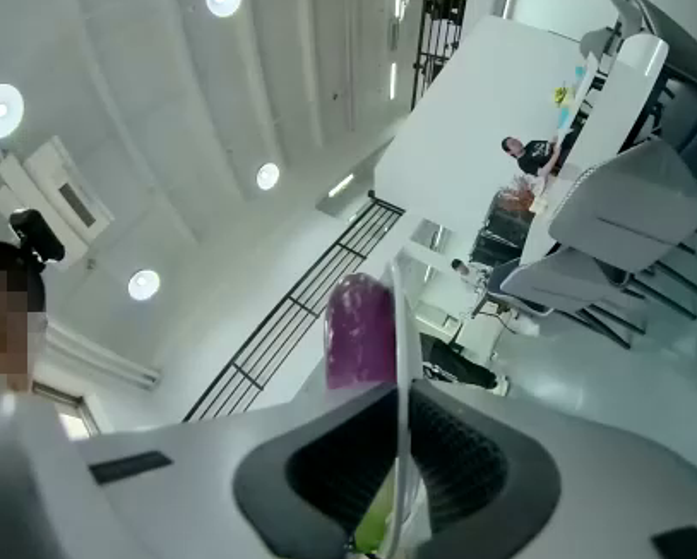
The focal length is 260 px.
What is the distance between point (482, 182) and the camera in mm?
4063

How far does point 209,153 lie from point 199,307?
3158 mm

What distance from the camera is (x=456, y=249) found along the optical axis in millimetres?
6255

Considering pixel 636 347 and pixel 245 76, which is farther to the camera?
pixel 245 76

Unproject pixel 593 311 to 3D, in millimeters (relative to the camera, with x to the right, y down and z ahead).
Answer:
(1234, 192, 958)

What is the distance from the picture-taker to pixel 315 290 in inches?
205.55

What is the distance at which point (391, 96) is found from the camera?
24.894 ft

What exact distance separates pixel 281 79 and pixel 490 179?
5.297 metres

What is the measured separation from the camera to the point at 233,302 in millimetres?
5222

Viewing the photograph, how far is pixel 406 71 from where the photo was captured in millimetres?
6553

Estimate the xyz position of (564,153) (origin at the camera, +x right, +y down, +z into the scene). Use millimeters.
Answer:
(2073, -1244, 1800)

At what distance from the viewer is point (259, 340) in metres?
4.795

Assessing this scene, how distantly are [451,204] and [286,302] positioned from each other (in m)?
3.877

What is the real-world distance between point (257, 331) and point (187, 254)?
8.734 feet

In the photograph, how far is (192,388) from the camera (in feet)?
14.611

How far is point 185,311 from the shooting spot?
520.1 centimetres

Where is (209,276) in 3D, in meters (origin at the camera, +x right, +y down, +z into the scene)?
(-3.031, -0.026, 5.545)

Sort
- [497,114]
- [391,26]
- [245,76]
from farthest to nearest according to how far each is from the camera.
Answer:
1. [391,26]
2. [245,76]
3. [497,114]

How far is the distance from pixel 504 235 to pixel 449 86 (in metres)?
2.644

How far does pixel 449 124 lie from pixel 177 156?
5.100m

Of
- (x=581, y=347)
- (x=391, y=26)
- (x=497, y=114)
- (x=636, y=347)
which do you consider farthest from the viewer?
(x=391, y=26)

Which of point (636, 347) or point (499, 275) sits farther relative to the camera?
point (499, 275)
